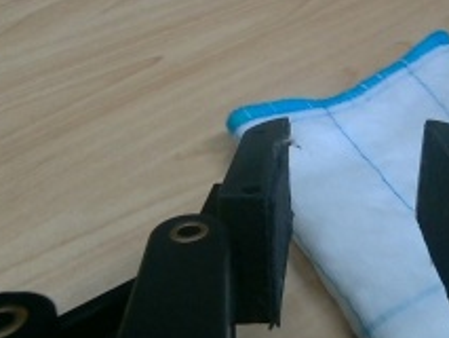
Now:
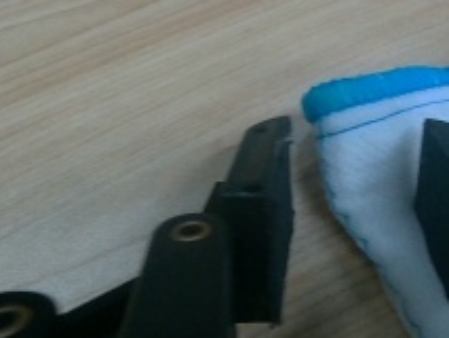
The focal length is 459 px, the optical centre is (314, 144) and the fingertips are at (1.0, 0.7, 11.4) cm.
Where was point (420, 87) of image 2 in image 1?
[299, 108]
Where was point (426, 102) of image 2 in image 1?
[305, 117]
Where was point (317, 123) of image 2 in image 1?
[236, 137]
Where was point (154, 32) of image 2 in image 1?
[132, 94]
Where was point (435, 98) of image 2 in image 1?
[310, 114]
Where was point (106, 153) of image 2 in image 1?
[108, 166]
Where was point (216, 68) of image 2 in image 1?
[173, 113]
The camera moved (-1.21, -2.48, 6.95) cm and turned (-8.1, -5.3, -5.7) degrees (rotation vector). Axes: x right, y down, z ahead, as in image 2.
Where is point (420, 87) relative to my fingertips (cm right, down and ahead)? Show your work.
In image 1: (299, 108)
Lens distortion: small
Corrected for the turn = (299, 108) rotated by (8.1, 5.3, 5.7) degrees = (349, 42)
Shift in x = 349 - 420 = -71 px
Pixels from centre = 349 - 314 = 35 px
Depth = (focal length * move right - pixels from centre * move ahead) / shift = (459 * (-1.21) - 35 * 6.95) / (-71) = (-555.39 - 243.25) / (-71) = -798.64 / (-71) = 11.2 cm
Right of the camera = (x - centre x) * depth / focal length = (420 - 314) * 11.2 / 459 = 2.6 cm
Down from the camera = (y - centre y) * depth / focal length = (87 - 144) * 11.2 / 459 = -1.4 cm
From the fingertips = (right, down, depth) - fingertips = (2.6, -1.4, 11.2) - (1.0, 0.7, 11.4) = (1.6, -2.1, -0.2) cm
Would the fingertips close on that exact spot? no
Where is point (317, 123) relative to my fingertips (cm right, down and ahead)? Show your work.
In image 1: (236, 137)
Lens distortion: small
Corrected for the turn = (236, 137) rotated by (8.1, 5.3, 5.7) degrees = (283, 66)
Shift in y = 66 - 123 = -57 px
Pixels from centre = 66 - 144 = -78 px
Depth = (focal length * move down - pixels from centre * move ahead) / shift = (459 * (-2.48) - (-78) * 6.95) / (-57) = (-1138.32 - (-542.1)) / (-57) = -596.22 / (-57) = 10.5 cm
Right of the camera = (x - centre x) * depth / focal length = (317 - 314) * 10.5 / 459 = 0.1 cm
Down from the camera = (y - centre y) * depth / focal length = (123 - 144) * 10.5 / 459 = -0.5 cm
From the fingertips = (right, down, depth) - fingertips = (0.1, -0.5, 10.5) - (1.0, 0.7, 11.4) = (-0.9, -1.2, -0.9) cm
Would the fingertips close on that exact spot? maybe
